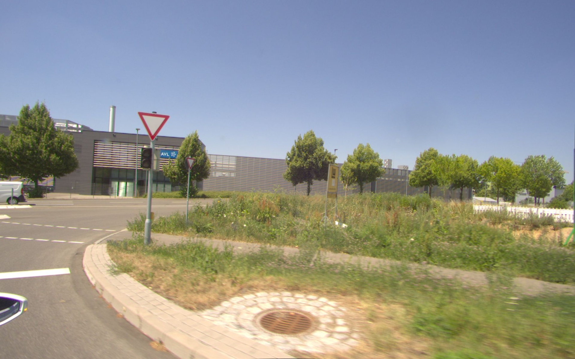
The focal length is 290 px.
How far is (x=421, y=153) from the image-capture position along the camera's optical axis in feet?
188

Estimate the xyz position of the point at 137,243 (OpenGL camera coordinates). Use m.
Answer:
(-4.24, -1.57, -8.28)

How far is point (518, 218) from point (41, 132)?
45.2 metres

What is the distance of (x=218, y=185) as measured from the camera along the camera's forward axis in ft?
195

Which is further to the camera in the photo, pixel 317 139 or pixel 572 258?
pixel 317 139

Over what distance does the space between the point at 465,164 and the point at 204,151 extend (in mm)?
50115

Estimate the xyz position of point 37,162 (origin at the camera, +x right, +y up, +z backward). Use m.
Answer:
(-26.09, 2.26, -30.61)

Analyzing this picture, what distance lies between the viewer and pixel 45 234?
10.6m

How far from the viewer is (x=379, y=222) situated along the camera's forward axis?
12505 mm

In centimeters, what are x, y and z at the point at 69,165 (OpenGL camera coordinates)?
(-2465, 206, -3320)

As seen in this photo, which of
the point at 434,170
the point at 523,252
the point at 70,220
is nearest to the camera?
the point at 523,252

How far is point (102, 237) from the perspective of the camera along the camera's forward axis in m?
10.3

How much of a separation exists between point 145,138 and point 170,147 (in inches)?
190

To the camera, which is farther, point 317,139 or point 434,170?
point 434,170

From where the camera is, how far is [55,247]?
26.5ft

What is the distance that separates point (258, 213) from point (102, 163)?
178 feet

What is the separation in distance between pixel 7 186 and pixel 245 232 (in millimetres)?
23504

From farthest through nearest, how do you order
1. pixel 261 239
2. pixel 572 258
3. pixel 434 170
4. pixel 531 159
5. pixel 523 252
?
pixel 531 159
pixel 434 170
pixel 261 239
pixel 523 252
pixel 572 258

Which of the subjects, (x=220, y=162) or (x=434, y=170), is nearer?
(x=434, y=170)

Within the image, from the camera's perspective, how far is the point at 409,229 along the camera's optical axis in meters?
10.9

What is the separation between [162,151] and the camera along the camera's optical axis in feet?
187

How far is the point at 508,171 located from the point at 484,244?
183 ft

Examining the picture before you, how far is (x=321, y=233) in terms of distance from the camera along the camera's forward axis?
10.7m
